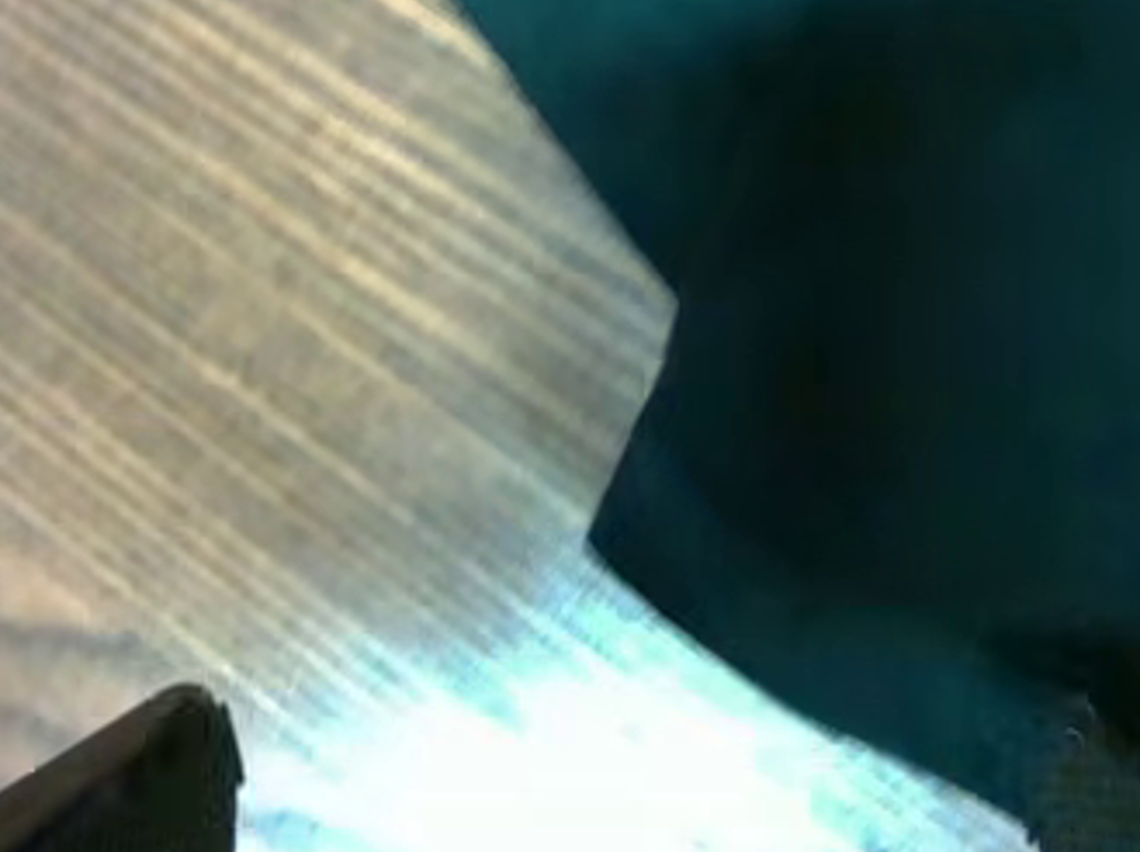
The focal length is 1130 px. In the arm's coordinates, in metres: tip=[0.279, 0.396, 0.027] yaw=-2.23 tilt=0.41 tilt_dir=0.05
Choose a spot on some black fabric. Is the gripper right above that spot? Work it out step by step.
Black fabric: at (1134, 67)
Where the gripper would land: (709, 623)
Error right in the picture ≈ 0.039 m
Error up in the picture ≈ 0.058 m
Picture right, in the arm's axes = (cos(yaw), sin(yaw)) = (cos(-2.23), sin(-2.23)) = (-0.612, -0.790)
Picture up, in the arm's axes = (-sin(yaw), cos(yaw)) = (0.790, -0.612)
Move = error right × picture right + error up × picture up = 0.039 × (-0.612, -0.790) + 0.058 × (0.790, -0.612) = (0.022, -0.066) m
Goal = tip + move = (0.279, 0.396) + (0.022, -0.066) = (0.301, 0.330) m
Distance to move = √(0.022² + (-0.066)²) = 0.070 m
Lined up (within 0.02 m)? 0.070 ≥ 0.02, so no
